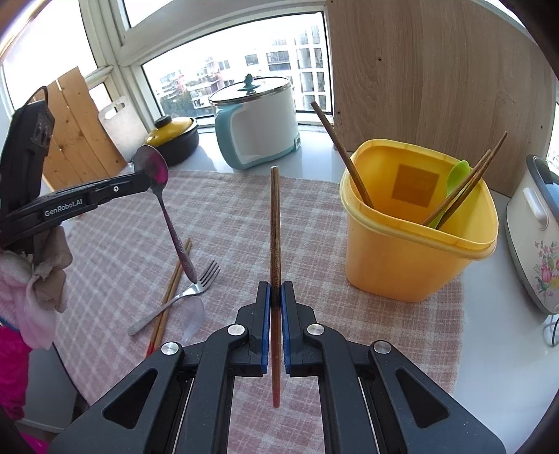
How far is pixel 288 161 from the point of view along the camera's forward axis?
0.422 meters

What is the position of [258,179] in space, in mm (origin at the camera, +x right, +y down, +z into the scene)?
(-32, -99, 395)

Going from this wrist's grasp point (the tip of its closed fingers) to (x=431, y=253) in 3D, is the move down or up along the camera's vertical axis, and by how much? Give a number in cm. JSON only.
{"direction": "up", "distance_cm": 2.1}

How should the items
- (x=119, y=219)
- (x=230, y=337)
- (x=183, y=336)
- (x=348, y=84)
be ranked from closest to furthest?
(x=230, y=337), (x=183, y=336), (x=348, y=84), (x=119, y=219)

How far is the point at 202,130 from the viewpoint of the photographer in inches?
24.25

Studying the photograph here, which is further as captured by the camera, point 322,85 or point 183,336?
point 322,85

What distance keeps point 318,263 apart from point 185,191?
0.311 meters

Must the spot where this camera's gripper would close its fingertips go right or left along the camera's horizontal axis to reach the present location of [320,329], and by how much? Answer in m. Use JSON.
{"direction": "right", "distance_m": 0.017}

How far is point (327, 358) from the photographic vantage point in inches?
2.45

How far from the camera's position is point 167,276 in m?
0.297

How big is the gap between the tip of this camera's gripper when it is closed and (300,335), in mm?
54

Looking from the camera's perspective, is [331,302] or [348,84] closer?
[331,302]

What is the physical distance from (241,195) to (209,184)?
0.090m

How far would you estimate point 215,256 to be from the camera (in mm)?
306

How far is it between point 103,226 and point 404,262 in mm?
602

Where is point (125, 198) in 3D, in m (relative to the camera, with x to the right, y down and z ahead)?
(-0.395, -0.090, 0.463)

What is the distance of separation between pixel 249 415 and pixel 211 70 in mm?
772

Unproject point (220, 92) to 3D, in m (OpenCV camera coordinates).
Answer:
(-0.120, -0.304, 0.383)

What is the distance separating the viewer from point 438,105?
0.849ft

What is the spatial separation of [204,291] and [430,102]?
0.500m

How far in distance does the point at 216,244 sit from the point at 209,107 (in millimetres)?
534

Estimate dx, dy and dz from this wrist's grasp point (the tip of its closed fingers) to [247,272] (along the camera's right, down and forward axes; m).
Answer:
(-0.038, 0.016, 0.152)

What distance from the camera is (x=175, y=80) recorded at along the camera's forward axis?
21.10 inches

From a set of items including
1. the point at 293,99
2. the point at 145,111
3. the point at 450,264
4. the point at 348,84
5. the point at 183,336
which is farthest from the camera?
the point at 145,111

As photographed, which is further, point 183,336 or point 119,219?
point 119,219

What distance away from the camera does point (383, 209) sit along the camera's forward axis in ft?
0.795

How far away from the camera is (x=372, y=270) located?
18.7 centimetres
